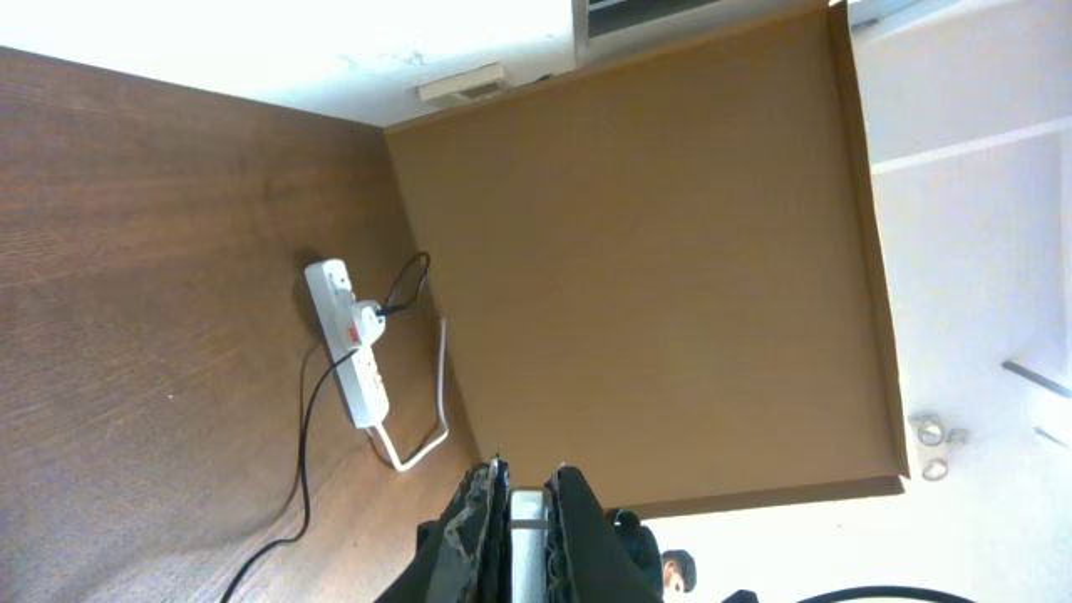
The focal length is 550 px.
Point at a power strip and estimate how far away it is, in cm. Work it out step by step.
Pixel: (325, 275)
Edges: (323, 262), (374, 425)
Apparent span = sqrt((374 - 323)**2 + (425 - 262)**2) = 171 px
Real span ~ 20.4 cm
Depth = focal length * real span / apparent span = 550 * 20.4 / 171 = 65.6 cm
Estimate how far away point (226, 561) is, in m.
0.42
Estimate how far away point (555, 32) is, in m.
0.65
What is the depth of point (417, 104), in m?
0.85
